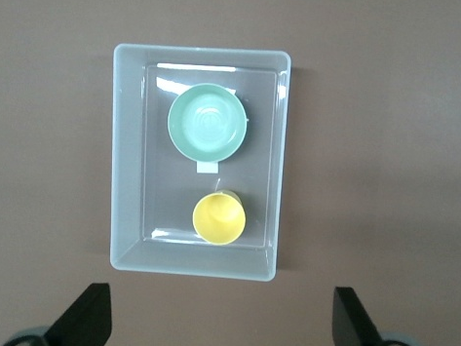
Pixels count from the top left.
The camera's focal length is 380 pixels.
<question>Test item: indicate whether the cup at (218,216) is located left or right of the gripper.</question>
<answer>left</answer>
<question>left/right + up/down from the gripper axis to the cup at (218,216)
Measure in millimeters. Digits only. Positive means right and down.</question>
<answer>-33, 53</answer>
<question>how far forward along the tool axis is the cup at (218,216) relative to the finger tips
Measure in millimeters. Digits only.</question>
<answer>410</answer>
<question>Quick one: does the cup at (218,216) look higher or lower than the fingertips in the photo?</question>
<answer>higher</answer>
